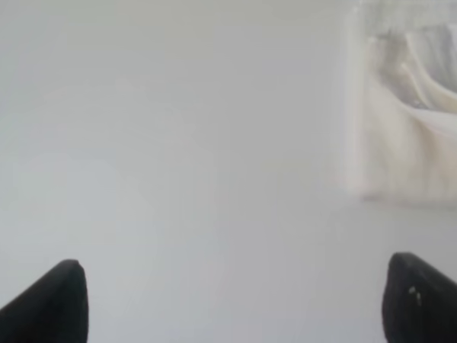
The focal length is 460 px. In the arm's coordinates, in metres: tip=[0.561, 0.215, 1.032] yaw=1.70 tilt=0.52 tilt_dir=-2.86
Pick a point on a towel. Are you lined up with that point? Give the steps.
Towel: at (405, 107)
Where the gripper would land: (248, 233)
Offset right in the image ≈ 0.130 m
Offset up in the image ≈ 0.103 m
Image right, in the arm's axes = (cos(yaw), sin(yaw)) = (cos(1.70), sin(1.70)) = (-0.129, 0.992)
Image up, in the arm's axes = (-sin(yaw), cos(yaw)) = (-0.992, -0.129)
Move = offset right × image right + offset up × image up = 0.130 × (-0.129, 0.992) + 0.103 × (-0.992, -0.129) = (-0.119, 0.116) m
Target = tip + move = (0.561, 0.215) + (-0.119, 0.116) = (0.442, 0.331) m
Distance to move = √((-0.119)² + 0.116²) = 0.166 m
Lined up (within 0.02 m)? 0.166 ≥ 0.02, so no
